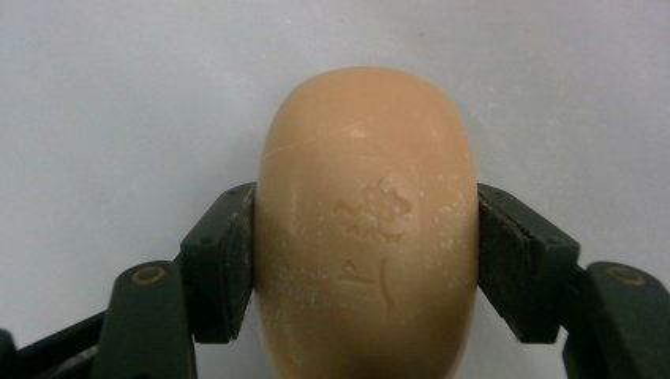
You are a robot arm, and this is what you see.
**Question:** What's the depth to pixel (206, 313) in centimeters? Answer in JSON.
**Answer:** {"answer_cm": 6.8}

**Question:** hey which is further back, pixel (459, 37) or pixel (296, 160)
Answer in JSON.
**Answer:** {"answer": "pixel (459, 37)"}

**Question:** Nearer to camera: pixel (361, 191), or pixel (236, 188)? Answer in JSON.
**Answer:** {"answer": "pixel (361, 191)"}

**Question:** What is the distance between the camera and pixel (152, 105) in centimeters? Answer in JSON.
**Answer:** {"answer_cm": 10.9}

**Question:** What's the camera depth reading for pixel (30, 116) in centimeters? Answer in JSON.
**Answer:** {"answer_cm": 10.9}

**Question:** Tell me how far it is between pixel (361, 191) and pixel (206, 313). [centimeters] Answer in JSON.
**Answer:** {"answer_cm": 3.9}

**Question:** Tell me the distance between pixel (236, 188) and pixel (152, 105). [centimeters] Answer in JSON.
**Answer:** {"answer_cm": 4.1}

